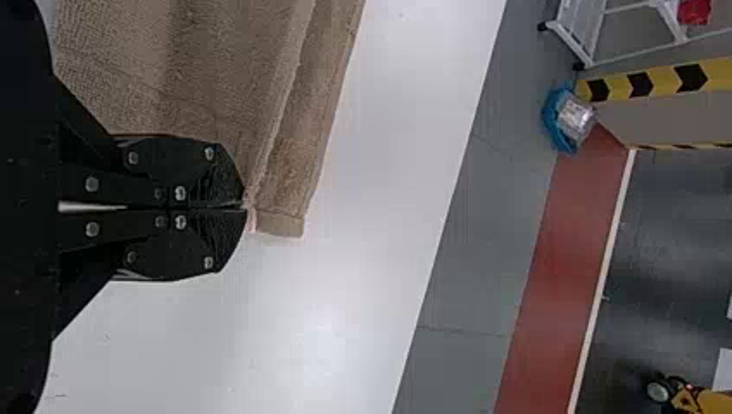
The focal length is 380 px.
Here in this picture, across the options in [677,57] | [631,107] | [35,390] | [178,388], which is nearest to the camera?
[35,390]

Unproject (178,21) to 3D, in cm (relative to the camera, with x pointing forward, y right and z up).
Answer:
(22.6, -11.7, 11.2)

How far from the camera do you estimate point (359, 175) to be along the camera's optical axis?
0.32 m

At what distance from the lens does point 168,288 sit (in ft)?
0.79

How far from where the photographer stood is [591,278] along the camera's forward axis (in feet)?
7.92

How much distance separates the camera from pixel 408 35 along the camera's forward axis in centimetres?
33.1

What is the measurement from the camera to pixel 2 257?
0.325 feet

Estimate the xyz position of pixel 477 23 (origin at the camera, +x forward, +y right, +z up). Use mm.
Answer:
(378, 107, 185)

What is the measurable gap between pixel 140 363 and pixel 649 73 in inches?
86.45

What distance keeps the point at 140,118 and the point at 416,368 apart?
1.52 metres

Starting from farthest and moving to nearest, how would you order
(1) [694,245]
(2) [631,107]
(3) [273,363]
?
1. (1) [694,245]
2. (2) [631,107]
3. (3) [273,363]

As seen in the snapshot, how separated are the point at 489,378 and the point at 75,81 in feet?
6.64

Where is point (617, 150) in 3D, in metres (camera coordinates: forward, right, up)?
(2.419, 1.598, 0.355)

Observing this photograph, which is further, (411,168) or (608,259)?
(608,259)

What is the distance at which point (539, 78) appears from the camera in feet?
6.01

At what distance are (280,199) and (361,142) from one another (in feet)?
0.29

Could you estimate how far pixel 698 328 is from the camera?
159.48 inches

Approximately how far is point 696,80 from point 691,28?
217 millimetres

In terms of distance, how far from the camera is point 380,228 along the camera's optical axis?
33.5 cm

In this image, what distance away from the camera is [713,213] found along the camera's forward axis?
12.948ft

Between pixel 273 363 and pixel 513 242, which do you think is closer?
pixel 273 363

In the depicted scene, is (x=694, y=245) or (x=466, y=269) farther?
(x=694, y=245)

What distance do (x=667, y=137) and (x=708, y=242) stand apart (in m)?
2.72
